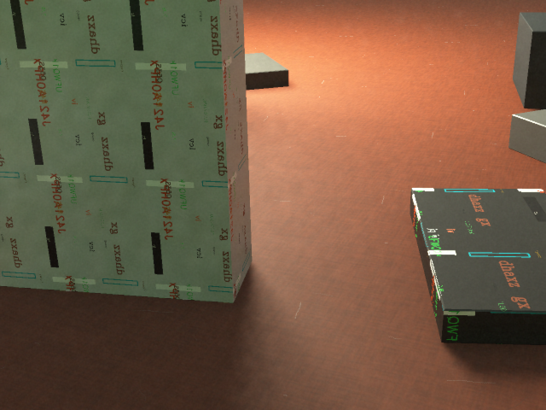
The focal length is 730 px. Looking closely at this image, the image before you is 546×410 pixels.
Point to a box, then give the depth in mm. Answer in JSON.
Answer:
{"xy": [484, 262], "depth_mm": 447}

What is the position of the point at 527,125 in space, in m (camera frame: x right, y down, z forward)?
(0.237, -0.074, 0.684)

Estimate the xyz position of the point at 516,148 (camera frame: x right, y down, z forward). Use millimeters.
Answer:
(233, -54, 703)

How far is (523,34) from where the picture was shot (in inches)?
35.06

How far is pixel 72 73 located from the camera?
410 millimetres

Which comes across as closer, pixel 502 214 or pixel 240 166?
pixel 240 166

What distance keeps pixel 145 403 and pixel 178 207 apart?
0.119 m

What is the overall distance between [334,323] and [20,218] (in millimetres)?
203

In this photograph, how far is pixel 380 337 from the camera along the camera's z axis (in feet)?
1.351

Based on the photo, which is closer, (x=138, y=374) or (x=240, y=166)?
(x=138, y=374)

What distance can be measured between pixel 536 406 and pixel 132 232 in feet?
0.798

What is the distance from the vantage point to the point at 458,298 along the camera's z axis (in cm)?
40.8

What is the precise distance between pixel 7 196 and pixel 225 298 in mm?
147

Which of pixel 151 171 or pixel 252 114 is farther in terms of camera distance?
pixel 252 114

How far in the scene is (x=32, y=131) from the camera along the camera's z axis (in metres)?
0.429

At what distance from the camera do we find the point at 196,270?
445 millimetres

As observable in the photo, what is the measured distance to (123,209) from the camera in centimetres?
43.8

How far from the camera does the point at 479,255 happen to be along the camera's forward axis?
17.93 inches
